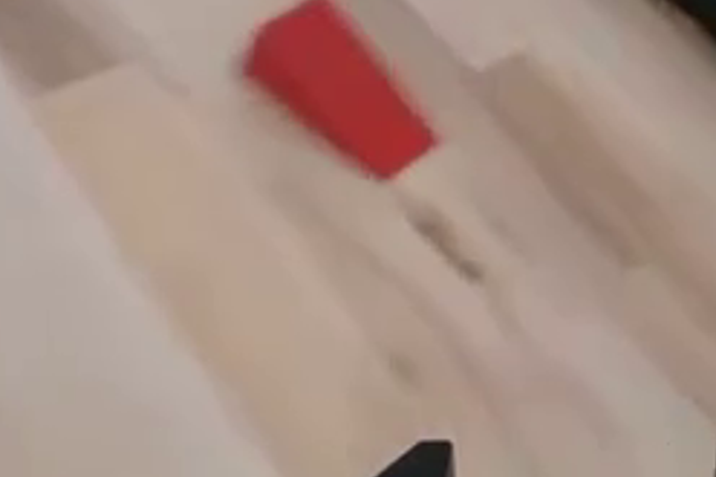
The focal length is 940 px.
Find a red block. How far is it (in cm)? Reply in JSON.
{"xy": [316, 62], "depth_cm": 29.0}
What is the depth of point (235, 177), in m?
0.283
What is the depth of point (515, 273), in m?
0.284
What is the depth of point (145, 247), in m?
0.265
